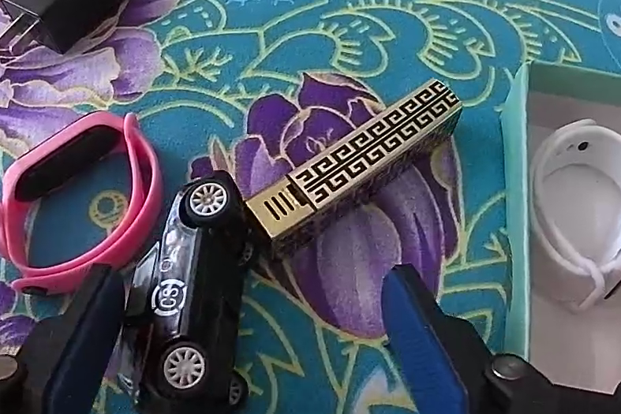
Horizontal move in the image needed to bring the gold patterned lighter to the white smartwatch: right.
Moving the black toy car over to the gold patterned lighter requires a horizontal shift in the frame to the right.
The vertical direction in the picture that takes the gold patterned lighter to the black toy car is down.
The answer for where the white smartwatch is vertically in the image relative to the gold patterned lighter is down.
